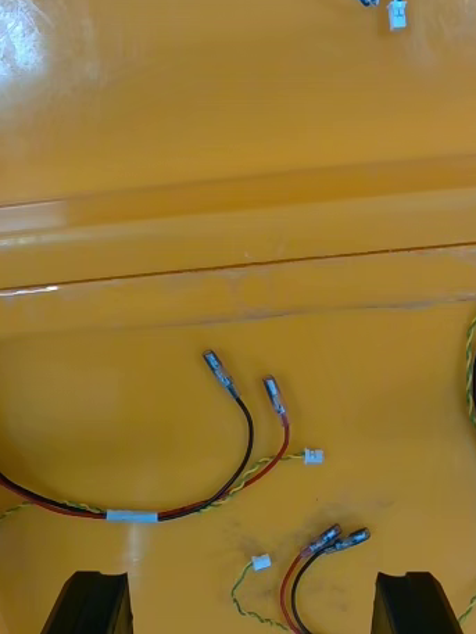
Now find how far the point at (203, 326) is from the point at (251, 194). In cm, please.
6.1
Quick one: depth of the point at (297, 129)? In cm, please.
20.1
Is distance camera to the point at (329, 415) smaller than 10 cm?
no
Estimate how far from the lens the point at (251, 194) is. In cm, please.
19.1
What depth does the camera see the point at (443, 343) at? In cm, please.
22.2
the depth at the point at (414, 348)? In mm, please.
224
